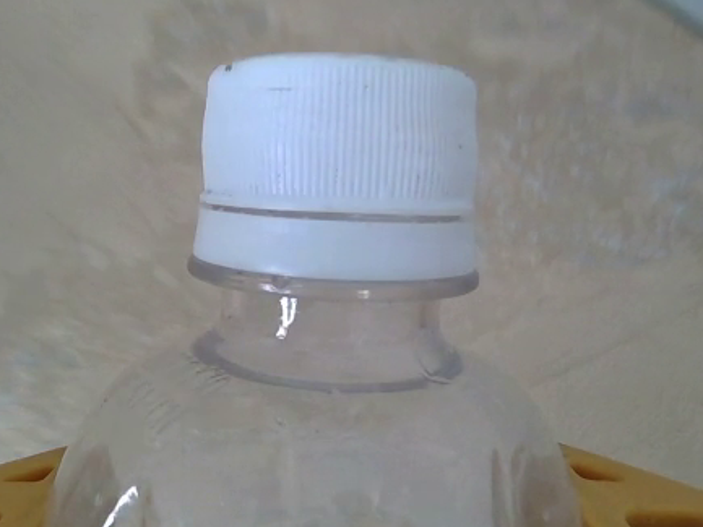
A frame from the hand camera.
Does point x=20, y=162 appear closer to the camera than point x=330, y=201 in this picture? No.
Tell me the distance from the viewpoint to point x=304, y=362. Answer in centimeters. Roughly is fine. Roughly 7 cm.
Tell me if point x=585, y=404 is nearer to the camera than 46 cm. Yes.
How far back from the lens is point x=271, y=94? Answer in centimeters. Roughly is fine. Roughly 6 cm.
